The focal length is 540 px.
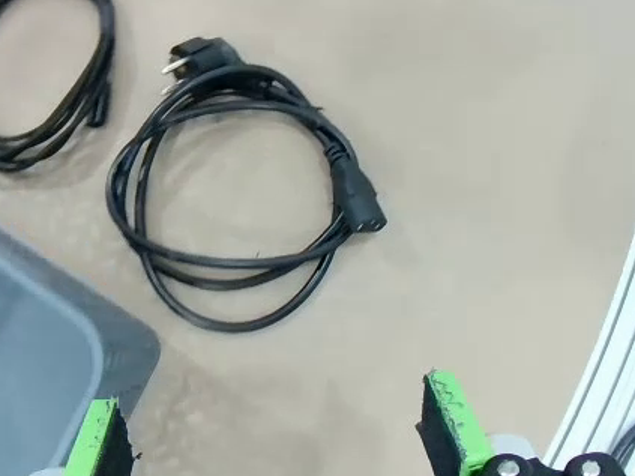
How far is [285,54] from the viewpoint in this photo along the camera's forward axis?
0.362m

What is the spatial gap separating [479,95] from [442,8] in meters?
0.073

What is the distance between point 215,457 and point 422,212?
0.207 m

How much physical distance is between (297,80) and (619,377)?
1.377 feet

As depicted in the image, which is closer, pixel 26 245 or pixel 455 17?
pixel 26 245

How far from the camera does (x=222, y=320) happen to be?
0.335m

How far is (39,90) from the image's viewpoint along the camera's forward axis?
356mm

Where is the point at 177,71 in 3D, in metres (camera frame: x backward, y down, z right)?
(-0.340, -0.111, -0.092)

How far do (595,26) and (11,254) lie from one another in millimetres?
440

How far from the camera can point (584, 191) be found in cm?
35.2

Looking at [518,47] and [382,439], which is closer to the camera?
[382,439]

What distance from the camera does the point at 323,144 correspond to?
1.115 feet

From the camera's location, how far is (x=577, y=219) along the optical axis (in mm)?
349

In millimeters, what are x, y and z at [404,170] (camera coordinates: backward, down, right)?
(-351, -44, 57)

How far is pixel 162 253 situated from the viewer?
1.027 feet

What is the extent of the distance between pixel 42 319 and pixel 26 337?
0.019 meters

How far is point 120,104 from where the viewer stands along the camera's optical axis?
1.164 feet

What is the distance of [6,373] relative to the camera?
12.85 inches

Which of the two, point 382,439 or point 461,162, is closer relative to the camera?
point 382,439

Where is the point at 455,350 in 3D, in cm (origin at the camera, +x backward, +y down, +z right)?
(-33.6, 7.2, 8.9)

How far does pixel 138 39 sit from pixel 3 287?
203 mm
